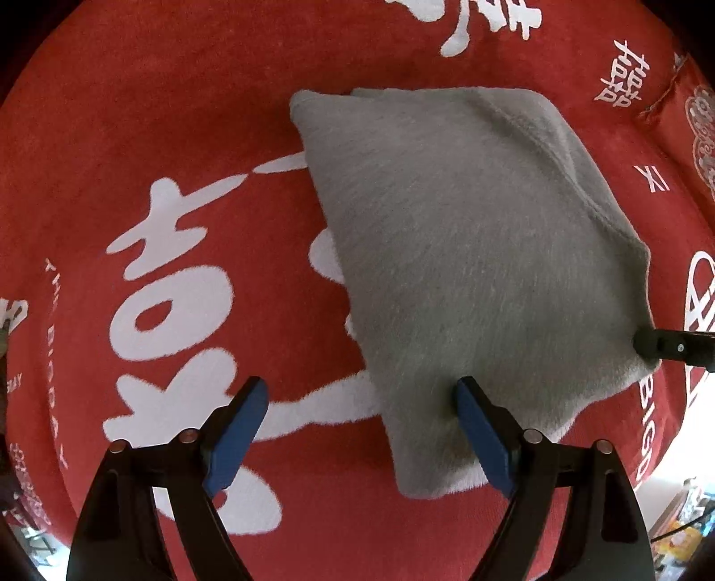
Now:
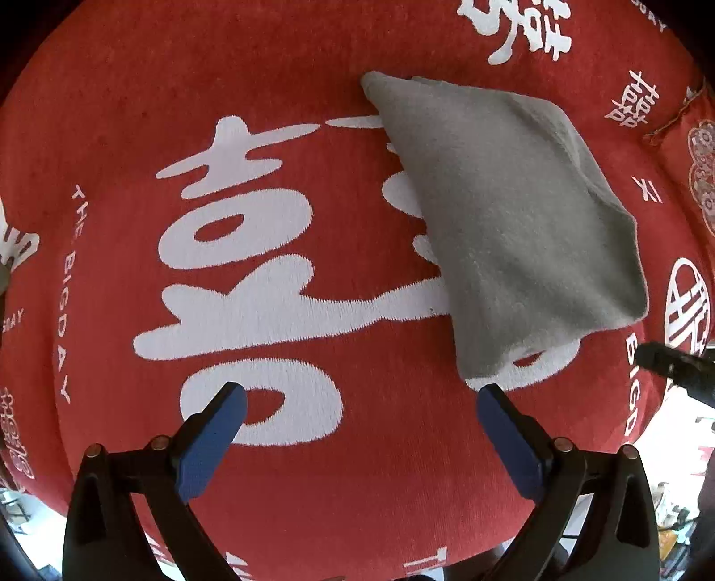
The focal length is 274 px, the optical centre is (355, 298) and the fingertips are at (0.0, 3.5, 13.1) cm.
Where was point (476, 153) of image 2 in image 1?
[412, 195]
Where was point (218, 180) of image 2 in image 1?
[152, 258]
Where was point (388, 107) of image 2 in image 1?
[307, 140]
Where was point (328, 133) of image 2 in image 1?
[253, 185]
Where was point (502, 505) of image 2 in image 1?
out of view
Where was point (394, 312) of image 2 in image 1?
[324, 414]
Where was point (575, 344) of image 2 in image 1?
[567, 424]
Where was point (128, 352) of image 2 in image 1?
[101, 435]
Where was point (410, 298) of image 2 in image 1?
[342, 396]
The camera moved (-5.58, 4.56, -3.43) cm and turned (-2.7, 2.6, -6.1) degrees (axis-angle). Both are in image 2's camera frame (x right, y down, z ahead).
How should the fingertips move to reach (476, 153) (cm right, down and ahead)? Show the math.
In image 1: (412, 195)
Lens distortion: too large to triangulate
Depth ~ 16.7 cm
Right of the camera ~ 8.9 cm
Down from the camera ~ -10.7 cm
From the fingertips = (right, down, depth) - fingertips = (8.9, -10.7, 16.7) - (0.0, 3.5, 13.1) = (8.9, -14.2, 3.6) cm
Between the fingers? no
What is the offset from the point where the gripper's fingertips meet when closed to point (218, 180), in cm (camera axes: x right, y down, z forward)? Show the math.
In image 1: (152, 258)
Lens distortion: too large to triangulate
Depth ~ 21.6 cm
Right of the camera ~ -12.8 cm
Down from the camera ~ -11.0 cm
From the fingertips = (right, down, depth) - fingertips = (-12.8, -11.0, 21.6) - (0.0, 3.5, 13.1) = (-12.8, -14.5, 8.5) cm
Between the fingers? no
